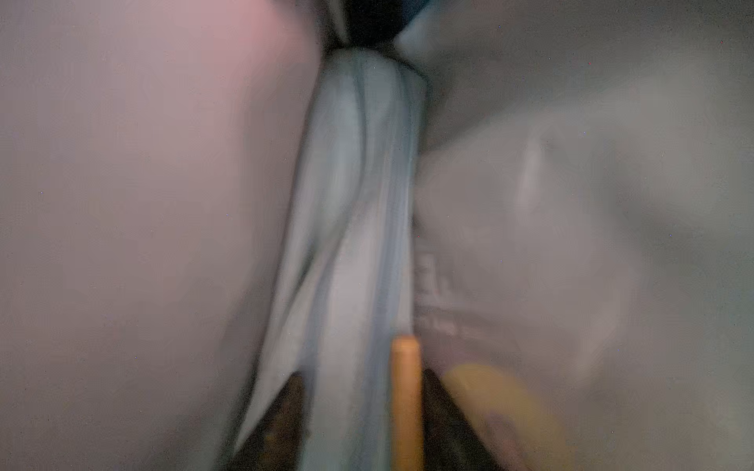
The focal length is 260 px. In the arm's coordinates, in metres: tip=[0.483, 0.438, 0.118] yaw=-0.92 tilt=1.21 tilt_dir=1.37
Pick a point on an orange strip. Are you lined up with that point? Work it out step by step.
Orange strip: pixel (405, 399)
Where the gripper would land if lowered straight down: (360, 384)
Gap right in the image ~ 0.017 m
Gap up in the image ~ -0.002 m
Image right, in the arm's axes = (cos(yaw), sin(yaw)) = (cos(-0.92), sin(-0.92)) = (0.606, -0.796)
Image up, in the arm's axes = (-sin(yaw), cos(yaw)) = (0.796, 0.606)
Move = gap right * image right + gap up * image up = 0.017 * (0.606, -0.796) + (-0.002) * (0.796, 0.606) = (0.009, -0.015) m
Goal = tip + move = (0.483, 0.438) + (0.009, -0.015) = (0.492, 0.423) m
Distance to move = sqrt(0.009**2 + (-0.015)**2) = 0.017 m
Lined up (within 0.02 m)? 0.017 < 0.02, so yes
